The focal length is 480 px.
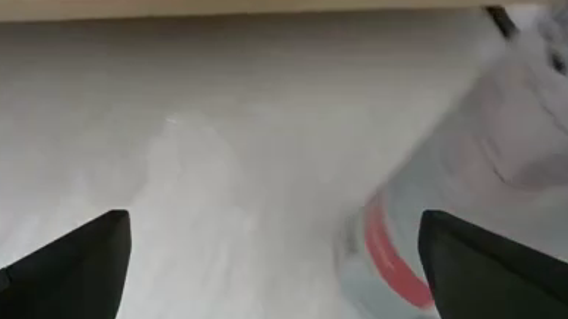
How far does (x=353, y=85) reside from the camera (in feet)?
0.842

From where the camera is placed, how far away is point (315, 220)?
21.2 cm

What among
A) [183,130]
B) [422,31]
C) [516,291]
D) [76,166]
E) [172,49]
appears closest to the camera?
[516,291]

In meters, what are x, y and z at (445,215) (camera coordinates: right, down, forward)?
(0.034, 0.012, 0.105)

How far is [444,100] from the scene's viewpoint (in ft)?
0.880

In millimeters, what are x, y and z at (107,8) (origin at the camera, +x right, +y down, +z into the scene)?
(-74, -64, 190)

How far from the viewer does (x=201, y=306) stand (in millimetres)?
182

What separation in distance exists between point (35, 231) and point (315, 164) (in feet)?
0.411

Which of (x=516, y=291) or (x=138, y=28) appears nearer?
(x=516, y=291)

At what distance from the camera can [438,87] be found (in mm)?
272

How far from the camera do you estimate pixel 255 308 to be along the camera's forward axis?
0.187 m

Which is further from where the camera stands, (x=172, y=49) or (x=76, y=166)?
(x=172, y=49)

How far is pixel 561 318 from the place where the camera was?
7.2 cm

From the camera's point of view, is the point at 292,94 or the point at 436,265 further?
the point at 292,94

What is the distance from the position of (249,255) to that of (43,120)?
10.9cm

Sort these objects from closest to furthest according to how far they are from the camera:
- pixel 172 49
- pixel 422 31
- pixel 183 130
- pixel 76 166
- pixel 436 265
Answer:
pixel 436 265 → pixel 76 166 → pixel 183 130 → pixel 172 49 → pixel 422 31

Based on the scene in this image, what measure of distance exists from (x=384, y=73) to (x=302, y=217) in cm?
10.2

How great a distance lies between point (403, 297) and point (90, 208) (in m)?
0.125

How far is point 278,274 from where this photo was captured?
0.643 feet

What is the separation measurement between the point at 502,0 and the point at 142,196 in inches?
8.26

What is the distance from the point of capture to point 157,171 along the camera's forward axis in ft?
0.669

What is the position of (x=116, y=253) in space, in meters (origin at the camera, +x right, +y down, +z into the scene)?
(-0.034, 0.019, 0.093)

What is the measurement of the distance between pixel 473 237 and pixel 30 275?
3.05 inches
